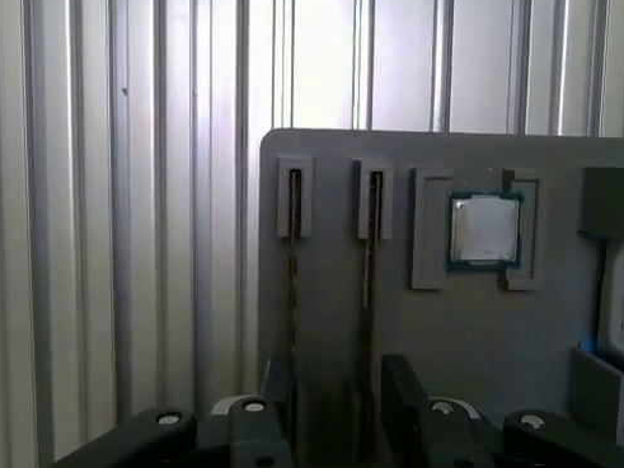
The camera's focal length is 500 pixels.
Q1. What's the depth of the square processor chip @ 483,230 in this frame?
1. 23.7 cm 2. 34.2 cm 3. 16.4 cm
A1. 1.

Q2. How far does the camera sit from the grey holder plate @ 468,157?
1. 24.2 cm 2. 12.5 cm
A2. 1.

Q3. How far back from the lens is point 107,281?
1. 8.0 cm 2. 17.1 cm 3. 11.7 cm 4. 24.9 cm
A3. 4.

Q4. Let me know the depth of point 398,448.
1. 1.4 cm 2. 12.6 cm 3. 6.1 cm 4. 2.9 cm
A4. 2.

